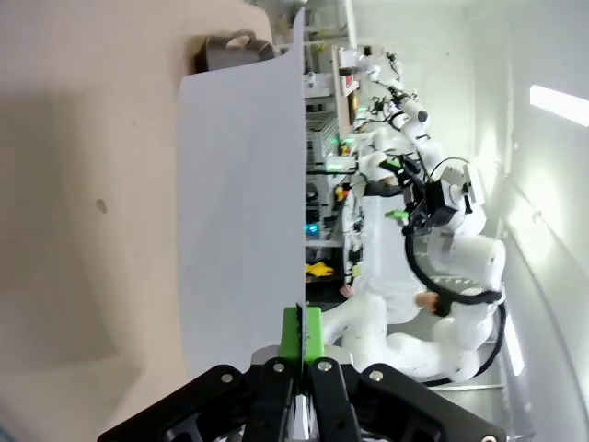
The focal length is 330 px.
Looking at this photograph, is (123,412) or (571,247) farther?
(571,247)

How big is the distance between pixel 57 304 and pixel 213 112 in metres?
0.21

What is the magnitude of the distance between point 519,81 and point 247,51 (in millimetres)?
3536

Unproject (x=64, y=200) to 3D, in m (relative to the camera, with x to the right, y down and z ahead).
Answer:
(-0.195, -0.018, 0.238)

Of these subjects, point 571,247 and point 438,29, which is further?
point 438,29

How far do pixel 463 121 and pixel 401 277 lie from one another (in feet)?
11.34

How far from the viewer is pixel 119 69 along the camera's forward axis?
283 mm

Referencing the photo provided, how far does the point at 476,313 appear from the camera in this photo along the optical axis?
28.49 inches

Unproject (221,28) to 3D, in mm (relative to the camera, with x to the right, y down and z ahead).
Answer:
(-118, -321, 477)

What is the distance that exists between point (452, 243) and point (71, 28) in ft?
2.37

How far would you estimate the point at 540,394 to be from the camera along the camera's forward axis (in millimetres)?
2145

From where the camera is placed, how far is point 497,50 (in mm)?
3131

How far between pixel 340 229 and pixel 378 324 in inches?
67.92

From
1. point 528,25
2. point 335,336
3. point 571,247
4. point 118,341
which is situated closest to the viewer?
point 118,341

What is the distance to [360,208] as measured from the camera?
8.671ft

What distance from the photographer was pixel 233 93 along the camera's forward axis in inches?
6.50

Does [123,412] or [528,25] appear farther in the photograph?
[528,25]

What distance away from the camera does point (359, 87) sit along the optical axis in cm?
275.3

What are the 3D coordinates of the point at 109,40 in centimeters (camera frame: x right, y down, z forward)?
(-18.4, -18.3, 26.3)

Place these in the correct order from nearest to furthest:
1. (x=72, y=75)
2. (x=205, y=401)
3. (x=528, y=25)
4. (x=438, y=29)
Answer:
(x=205, y=401)
(x=72, y=75)
(x=528, y=25)
(x=438, y=29)

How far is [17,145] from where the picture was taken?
186mm

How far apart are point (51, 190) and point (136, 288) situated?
14.9 cm

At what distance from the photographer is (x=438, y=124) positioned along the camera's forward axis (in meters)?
4.67
